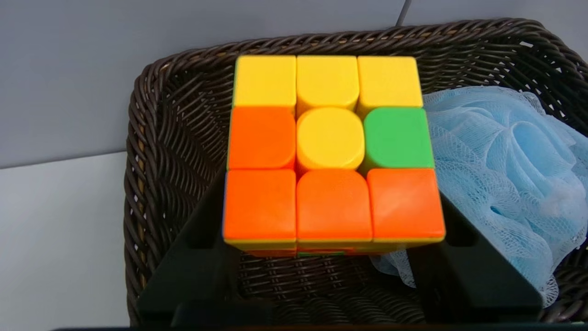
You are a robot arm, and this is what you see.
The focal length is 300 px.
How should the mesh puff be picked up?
Gently, without snagging the mesh

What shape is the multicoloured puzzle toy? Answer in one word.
Cube

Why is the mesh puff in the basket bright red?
It isn't red; it's light blue.

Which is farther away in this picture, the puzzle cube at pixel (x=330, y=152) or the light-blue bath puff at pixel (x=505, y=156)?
light-blue bath puff

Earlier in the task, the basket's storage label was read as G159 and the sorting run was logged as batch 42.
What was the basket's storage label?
The basket's storage label was G159.

